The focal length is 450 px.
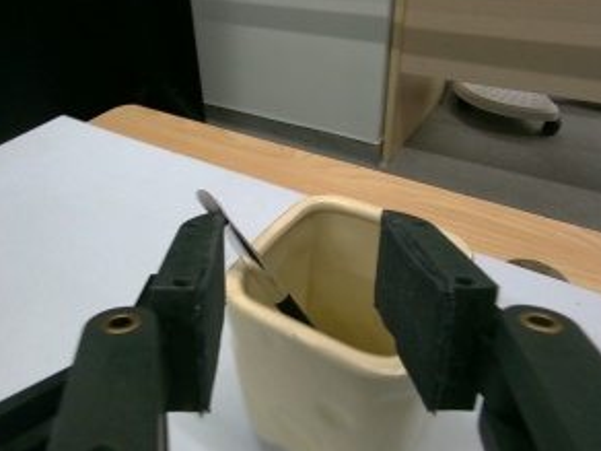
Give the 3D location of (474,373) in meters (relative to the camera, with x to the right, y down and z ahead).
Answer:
(0.030, 0.026, 0.080)

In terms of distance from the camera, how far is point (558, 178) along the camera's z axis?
1.514 m

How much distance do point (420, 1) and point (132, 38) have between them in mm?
887

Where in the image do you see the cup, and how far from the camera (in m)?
(324, 386), 0.153 m

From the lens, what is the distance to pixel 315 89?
1571mm

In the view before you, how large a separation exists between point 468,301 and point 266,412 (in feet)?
0.484

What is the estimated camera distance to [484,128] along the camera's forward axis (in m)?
1.795

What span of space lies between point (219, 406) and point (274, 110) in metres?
1.578

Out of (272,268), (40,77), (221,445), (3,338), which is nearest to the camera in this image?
(272,268)

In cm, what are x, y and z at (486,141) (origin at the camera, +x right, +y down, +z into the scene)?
(68.9, -31.5, 171.9)

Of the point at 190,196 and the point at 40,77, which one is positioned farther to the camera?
the point at 40,77

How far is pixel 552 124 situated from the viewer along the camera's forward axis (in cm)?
172.3

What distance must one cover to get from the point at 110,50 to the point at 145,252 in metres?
1.274

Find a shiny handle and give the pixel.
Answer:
[241,248]

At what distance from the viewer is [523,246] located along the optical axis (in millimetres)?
367

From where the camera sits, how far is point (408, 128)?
5.581ft

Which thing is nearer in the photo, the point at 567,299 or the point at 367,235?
the point at 367,235

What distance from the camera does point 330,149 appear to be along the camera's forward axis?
5.523ft

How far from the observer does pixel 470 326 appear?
78 mm
